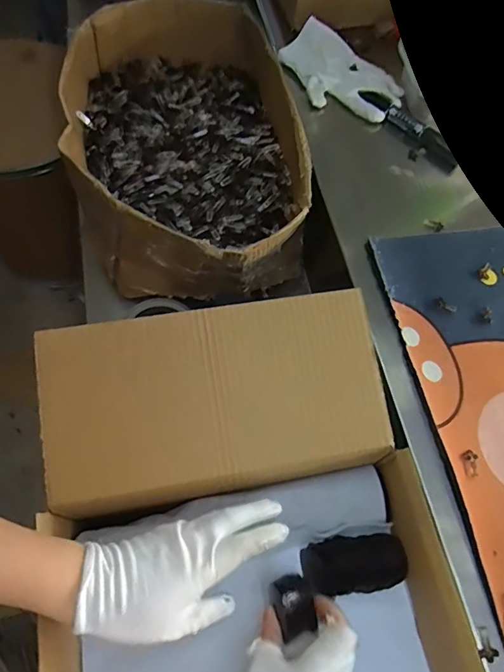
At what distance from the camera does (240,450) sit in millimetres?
412

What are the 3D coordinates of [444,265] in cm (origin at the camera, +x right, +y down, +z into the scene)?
(20.8, -7.6, 51.6)

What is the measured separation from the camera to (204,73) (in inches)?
30.01

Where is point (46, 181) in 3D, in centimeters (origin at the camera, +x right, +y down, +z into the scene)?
(-62.3, -46.7, 144.6)

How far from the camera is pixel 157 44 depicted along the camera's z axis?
2.446 feet

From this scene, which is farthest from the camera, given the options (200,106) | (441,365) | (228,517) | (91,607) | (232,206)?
(200,106)

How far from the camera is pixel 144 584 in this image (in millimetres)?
334

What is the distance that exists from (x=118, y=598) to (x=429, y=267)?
0.421 metres

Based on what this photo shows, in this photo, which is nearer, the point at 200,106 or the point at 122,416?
the point at 122,416

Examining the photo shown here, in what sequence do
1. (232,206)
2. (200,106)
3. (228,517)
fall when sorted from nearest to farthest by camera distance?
(228,517) < (232,206) < (200,106)

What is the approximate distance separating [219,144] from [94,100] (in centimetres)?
20.3

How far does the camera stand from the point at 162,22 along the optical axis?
72.4cm

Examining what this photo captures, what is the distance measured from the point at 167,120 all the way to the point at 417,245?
1.317ft

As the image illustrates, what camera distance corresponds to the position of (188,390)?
425 mm

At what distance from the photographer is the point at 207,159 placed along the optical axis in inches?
26.00

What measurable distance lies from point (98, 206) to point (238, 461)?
33.7 cm

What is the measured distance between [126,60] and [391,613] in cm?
81.5

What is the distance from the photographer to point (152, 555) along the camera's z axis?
354 mm

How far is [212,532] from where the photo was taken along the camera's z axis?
37.5 cm

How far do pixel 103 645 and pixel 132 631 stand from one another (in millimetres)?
144

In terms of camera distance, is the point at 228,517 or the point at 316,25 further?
the point at 316,25

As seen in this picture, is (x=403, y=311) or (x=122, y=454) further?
(x=403, y=311)

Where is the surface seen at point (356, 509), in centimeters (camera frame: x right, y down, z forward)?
(10.0, 16.7, 45.9)
